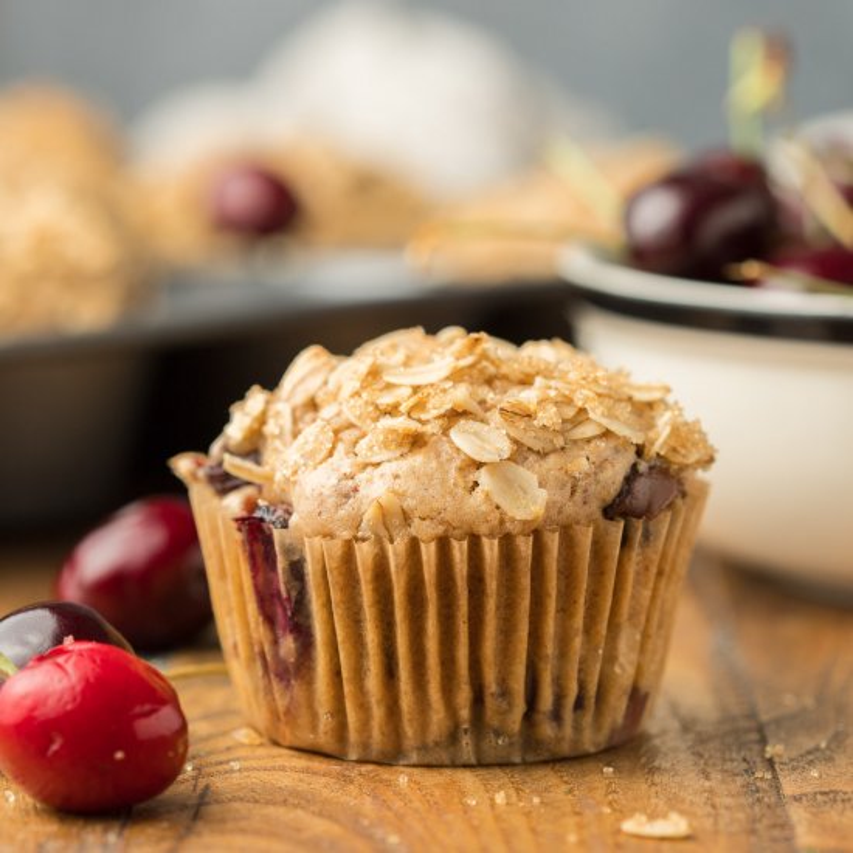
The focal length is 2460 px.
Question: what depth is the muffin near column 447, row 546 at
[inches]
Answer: 12 in

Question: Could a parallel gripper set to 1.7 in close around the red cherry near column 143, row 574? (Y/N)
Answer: Y

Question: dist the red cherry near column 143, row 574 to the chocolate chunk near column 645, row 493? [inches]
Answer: 3 in

